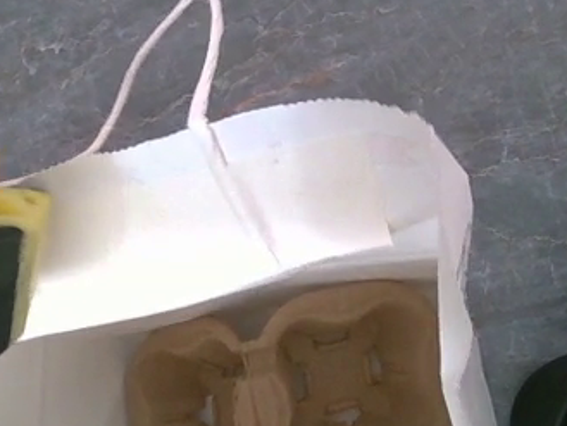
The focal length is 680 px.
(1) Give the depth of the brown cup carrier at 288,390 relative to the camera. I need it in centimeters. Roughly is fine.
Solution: Looks like 38 cm.
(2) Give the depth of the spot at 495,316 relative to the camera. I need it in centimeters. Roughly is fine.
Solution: Looks like 39 cm.
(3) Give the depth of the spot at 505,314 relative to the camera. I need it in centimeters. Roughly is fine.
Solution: Looks like 39 cm.
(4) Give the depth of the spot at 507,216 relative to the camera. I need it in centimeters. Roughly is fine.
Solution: Looks like 40 cm.
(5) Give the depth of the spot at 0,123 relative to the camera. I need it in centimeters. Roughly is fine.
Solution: Looks like 52 cm.
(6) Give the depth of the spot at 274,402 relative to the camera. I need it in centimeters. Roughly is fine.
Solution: Looks like 36 cm.
